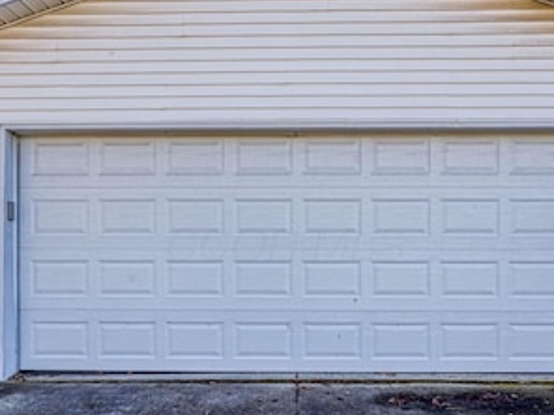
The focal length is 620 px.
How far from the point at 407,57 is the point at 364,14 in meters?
0.55

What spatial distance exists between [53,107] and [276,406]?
3.32 meters

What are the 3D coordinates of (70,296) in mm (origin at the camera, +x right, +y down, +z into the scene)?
(-1937, 840, 5758)

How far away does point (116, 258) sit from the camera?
5754 mm

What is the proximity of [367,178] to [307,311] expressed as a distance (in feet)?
4.44

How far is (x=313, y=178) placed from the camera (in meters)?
5.75

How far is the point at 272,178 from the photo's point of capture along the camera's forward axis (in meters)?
5.78

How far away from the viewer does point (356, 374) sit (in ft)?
18.3

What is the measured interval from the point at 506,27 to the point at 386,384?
3367 mm

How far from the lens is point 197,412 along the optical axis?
4583 millimetres

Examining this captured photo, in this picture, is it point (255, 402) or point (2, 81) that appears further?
point (2, 81)

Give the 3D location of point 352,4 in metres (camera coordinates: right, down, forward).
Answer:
(0.68, -1.81, 5.64)

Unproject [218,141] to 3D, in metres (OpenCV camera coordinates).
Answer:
(-0.55, -0.61, 5.82)

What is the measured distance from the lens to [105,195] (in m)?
5.80

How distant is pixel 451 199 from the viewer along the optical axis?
5.68 metres

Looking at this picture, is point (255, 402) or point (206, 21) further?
point (206, 21)

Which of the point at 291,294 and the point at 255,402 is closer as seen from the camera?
the point at 255,402

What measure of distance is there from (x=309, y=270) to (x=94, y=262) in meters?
2.01

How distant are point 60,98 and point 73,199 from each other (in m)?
0.92

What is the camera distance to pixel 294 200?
5746 mm

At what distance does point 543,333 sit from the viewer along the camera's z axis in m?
5.60
